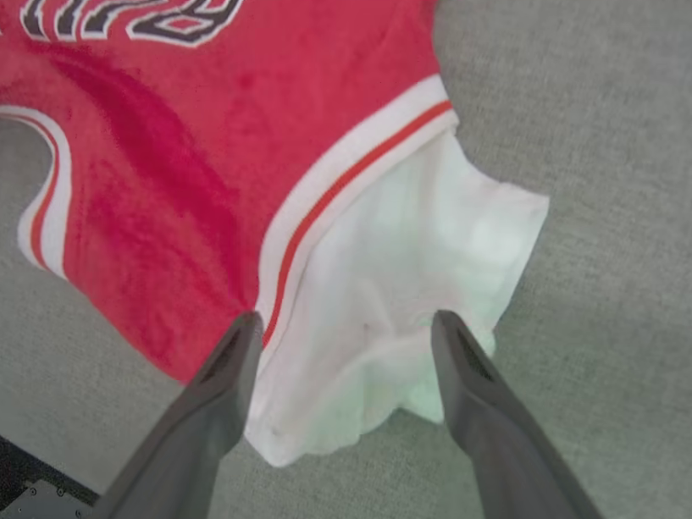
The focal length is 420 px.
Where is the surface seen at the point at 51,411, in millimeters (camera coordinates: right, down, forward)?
(-152, 78, 206)

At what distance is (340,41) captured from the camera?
0.17 metres

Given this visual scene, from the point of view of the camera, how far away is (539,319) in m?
0.17

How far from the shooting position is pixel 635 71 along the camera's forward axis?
174 mm

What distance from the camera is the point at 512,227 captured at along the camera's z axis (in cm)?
16.5

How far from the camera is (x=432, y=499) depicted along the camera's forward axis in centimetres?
16.8

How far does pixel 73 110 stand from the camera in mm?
189

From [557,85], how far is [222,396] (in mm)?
177

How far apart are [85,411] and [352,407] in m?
0.14

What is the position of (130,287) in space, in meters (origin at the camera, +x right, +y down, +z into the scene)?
(-0.093, 0.012, 0.179)

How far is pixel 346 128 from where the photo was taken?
0.556 ft

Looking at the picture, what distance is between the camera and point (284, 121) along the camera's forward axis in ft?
0.58

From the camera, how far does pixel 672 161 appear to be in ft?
0.55

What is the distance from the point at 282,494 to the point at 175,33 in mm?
210

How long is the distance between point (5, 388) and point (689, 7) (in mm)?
372

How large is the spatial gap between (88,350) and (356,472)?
14.0 cm

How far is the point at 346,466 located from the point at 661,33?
223 millimetres

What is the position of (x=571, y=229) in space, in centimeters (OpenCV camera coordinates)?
(8.9, -1.2, 16.8)
